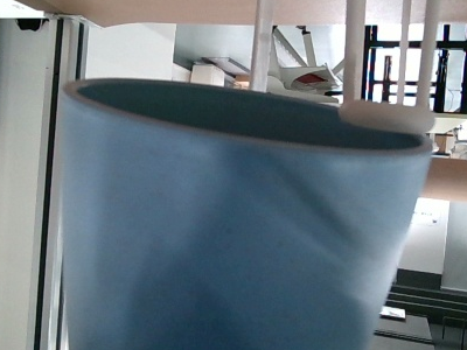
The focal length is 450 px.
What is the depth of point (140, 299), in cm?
7.5
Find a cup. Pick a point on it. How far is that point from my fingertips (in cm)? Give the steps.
Where the fingertips would meet: pixel (221, 335), depth ≈ 16.4 cm
Cup: pixel (229, 277), depth ≈ 7.1 cm
Forward = object depth - fingertip depth = 7.1 - 16.4 = -9.3 cm
Right of the fingertips ≈ 0.7 cm
Down from the fingertips ≈ -4.5 cm
Distance = √(forward² + right² + down²) = √((-9.3)² + 0.7² + (-4.5)²) = 10.4 cm
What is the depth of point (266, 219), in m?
0.068
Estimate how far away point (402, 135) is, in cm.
10.5
